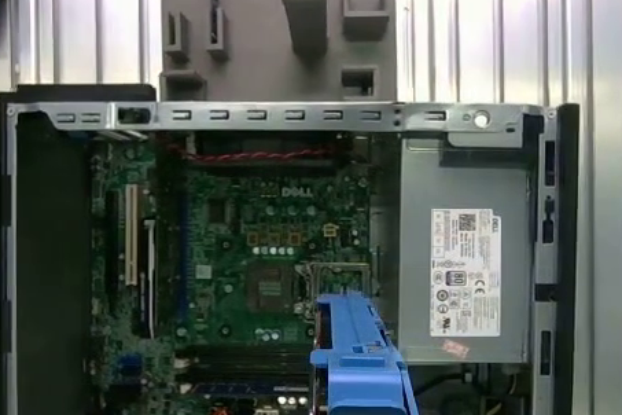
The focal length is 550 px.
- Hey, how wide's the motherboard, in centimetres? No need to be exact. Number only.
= 24
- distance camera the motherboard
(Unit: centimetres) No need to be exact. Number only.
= 47
